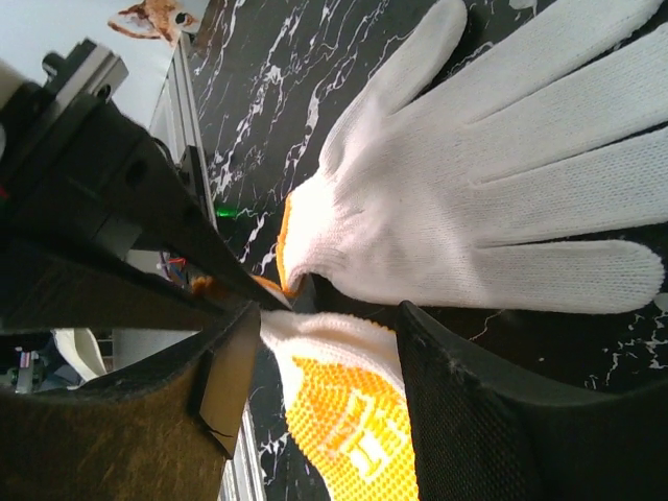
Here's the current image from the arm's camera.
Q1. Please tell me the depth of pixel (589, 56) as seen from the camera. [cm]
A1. The camera is 14.0 centimetres from pixel (589, 56).

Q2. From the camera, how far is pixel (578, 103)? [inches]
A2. About 5.5 inches from the camera.

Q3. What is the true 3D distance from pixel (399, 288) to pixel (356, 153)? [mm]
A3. roughly 80 millimetres

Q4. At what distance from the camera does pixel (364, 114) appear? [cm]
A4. About 22.7 centimetres from the camera.

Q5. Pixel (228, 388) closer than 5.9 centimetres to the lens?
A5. nope

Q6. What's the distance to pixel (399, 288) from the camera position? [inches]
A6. I'd estimate 7.7 inches.

